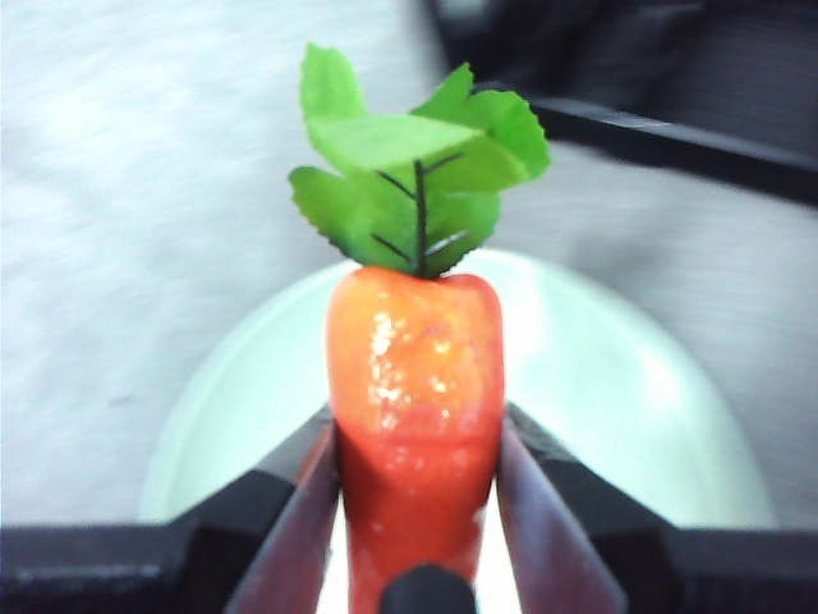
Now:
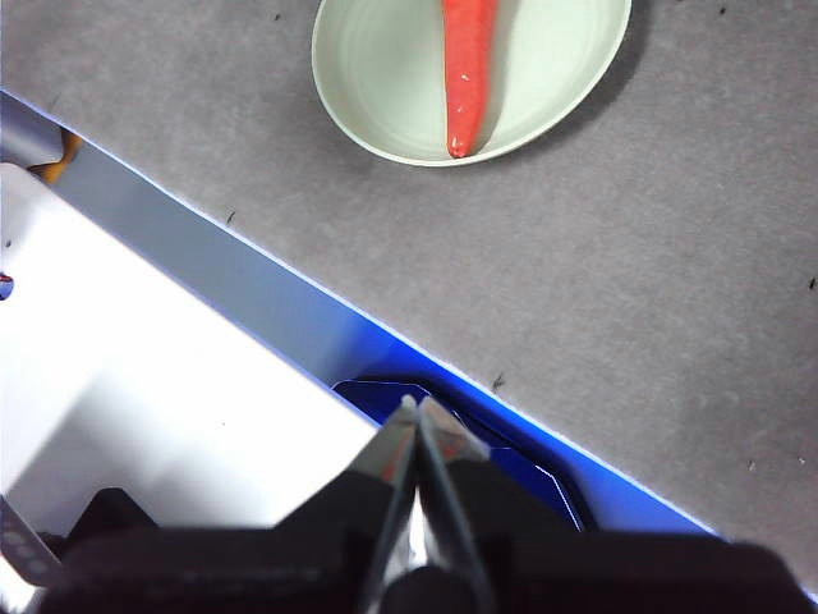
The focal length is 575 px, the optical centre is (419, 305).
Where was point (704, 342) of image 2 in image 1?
out of view
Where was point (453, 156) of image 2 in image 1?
out of view
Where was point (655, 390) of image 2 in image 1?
out of view
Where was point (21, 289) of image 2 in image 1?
out of view
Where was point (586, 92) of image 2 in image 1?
out of view
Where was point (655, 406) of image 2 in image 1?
out of view
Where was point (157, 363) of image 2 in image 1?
out of view
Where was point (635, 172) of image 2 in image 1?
out of view
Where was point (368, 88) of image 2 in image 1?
hidden
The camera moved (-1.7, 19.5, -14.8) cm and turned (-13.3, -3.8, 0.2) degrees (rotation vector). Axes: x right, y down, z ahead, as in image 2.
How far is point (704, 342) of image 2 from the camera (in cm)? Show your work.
Same point in image 1: out of view, so can't triangulate
Depth ≈ 29.3 cm
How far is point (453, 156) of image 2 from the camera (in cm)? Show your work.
Same point in image 1: out of view, so can't triangulate
Depth ≈ 34.2 cm
